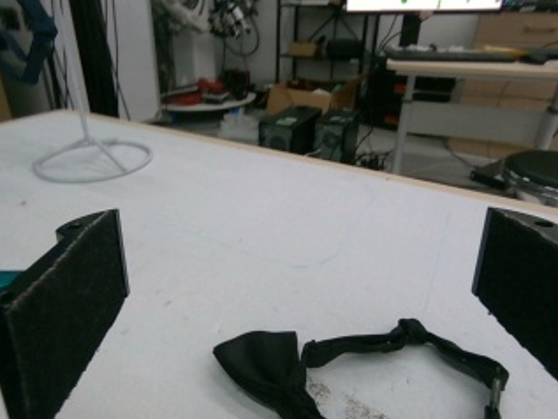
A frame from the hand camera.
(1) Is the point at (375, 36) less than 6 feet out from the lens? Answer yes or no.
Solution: no
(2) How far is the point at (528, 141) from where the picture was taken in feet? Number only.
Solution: 5.7
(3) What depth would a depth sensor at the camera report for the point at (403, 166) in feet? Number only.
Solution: 7.2
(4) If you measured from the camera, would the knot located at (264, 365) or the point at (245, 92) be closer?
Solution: knot located at (264, 365)
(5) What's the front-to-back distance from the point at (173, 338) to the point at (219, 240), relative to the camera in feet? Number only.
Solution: 0.3
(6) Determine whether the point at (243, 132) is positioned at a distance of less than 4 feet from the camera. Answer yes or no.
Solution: no
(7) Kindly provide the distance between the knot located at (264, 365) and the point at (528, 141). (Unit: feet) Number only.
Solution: 6.3
